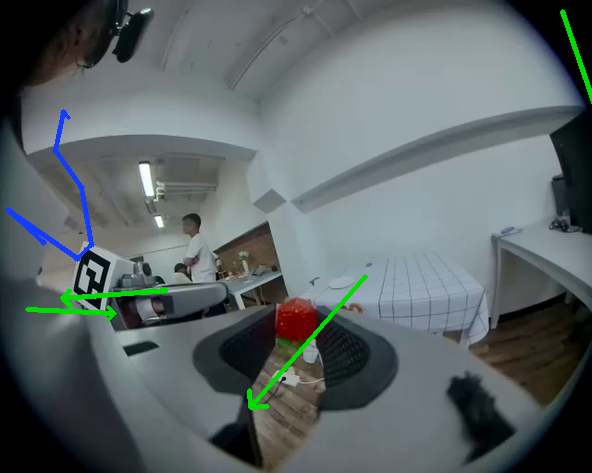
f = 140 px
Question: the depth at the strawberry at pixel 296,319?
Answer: Around 9.8cm

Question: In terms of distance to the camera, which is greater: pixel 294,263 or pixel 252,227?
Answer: Pixel 252,227

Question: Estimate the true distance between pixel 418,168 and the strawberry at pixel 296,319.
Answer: Around 120.0cm

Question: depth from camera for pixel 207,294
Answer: Around 14.6cm

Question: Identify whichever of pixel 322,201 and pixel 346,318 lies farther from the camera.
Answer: Pixel 322,201

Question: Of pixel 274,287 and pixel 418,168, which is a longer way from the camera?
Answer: Pixel 274,287

